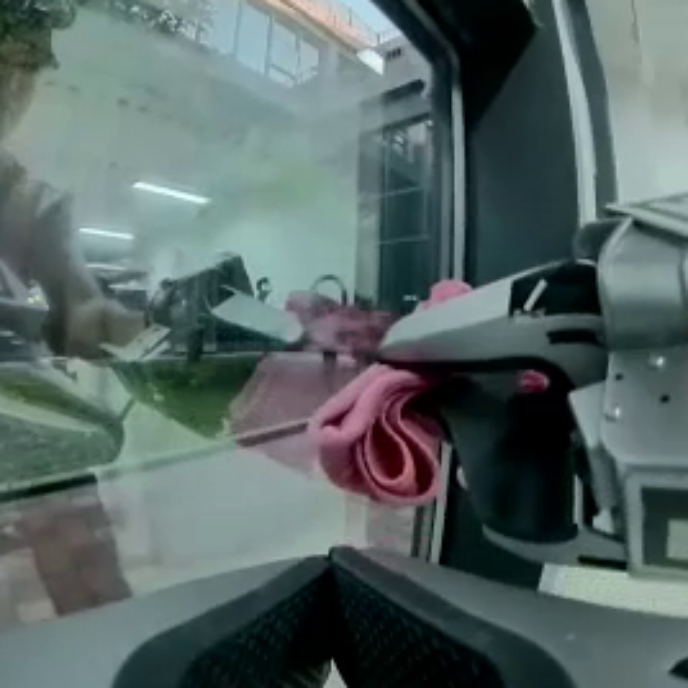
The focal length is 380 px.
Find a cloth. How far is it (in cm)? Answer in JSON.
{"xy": [383, 430], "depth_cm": 16.9}
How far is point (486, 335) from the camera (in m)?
0.145
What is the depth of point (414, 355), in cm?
17.2
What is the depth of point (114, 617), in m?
0.065
